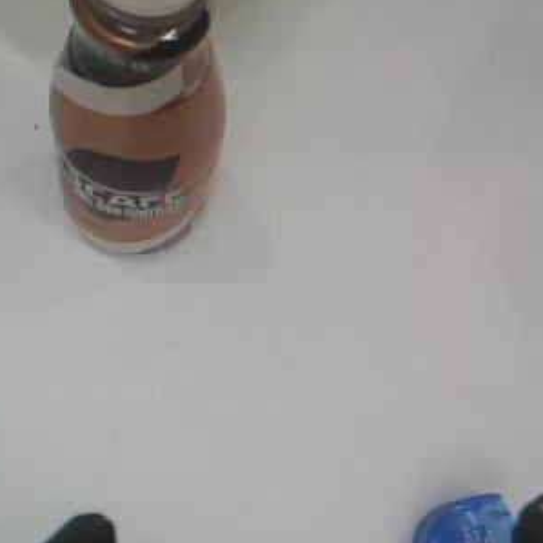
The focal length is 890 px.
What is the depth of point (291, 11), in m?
0.397
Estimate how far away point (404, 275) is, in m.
0.379
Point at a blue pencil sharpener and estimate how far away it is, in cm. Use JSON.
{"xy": [464, 542], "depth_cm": 34.0}
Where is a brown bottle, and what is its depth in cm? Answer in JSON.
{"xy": [137, 93], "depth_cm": 25.1}
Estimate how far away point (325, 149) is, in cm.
38.5
